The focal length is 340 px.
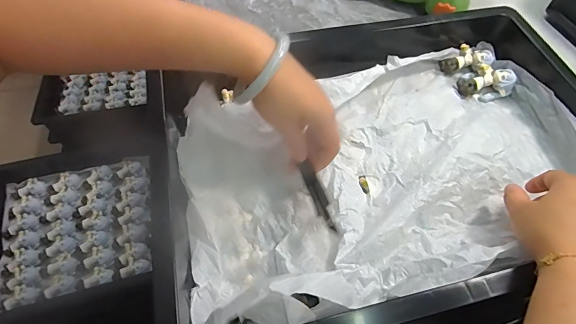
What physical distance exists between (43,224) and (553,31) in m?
0.979

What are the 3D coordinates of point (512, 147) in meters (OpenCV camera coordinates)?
(0.238, -0.015, 0.364)

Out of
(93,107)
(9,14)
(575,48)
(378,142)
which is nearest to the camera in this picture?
(9,14)

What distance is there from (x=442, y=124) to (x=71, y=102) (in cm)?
106.3

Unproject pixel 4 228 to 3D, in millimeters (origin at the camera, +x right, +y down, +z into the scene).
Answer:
(-553, 130, 669)

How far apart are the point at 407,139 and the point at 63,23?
32.4 centimetres

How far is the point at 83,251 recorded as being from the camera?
0.648m

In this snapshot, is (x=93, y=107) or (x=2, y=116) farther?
(x=2, y=116)

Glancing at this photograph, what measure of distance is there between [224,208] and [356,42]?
0.260m

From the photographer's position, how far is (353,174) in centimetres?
35.6

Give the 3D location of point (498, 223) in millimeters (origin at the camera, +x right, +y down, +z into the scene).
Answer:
(204, 60, 332)

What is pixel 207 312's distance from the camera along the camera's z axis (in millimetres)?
266

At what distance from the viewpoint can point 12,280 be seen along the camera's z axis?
2.005 feet

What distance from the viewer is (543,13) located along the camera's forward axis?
1.850 feet

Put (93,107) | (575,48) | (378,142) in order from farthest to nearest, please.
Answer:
(93,107) → (575,48) → (378,142)

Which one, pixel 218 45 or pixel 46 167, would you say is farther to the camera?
pixel 46 167

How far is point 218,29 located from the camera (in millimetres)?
247

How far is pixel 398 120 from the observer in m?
0.388

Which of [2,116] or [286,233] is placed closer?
[286,233]

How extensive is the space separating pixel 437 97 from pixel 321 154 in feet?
0.629

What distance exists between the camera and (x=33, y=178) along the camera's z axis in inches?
27.99

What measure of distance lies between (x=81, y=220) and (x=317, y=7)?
60.7 cm

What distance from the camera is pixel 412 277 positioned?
0.273 m
